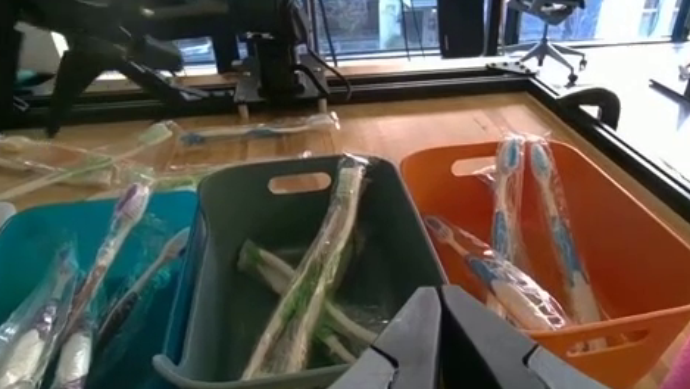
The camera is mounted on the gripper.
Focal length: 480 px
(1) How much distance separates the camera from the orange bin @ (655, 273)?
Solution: Roughly 10.6 in.
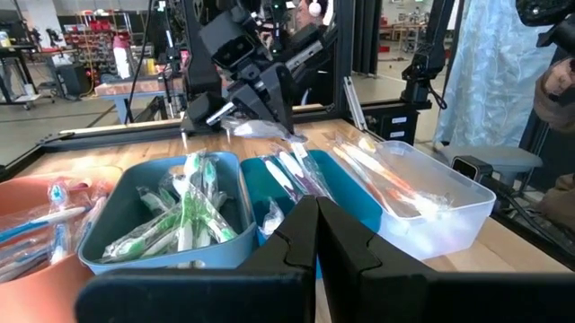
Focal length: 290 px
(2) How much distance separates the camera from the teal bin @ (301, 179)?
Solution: Roughly 15.1 in.
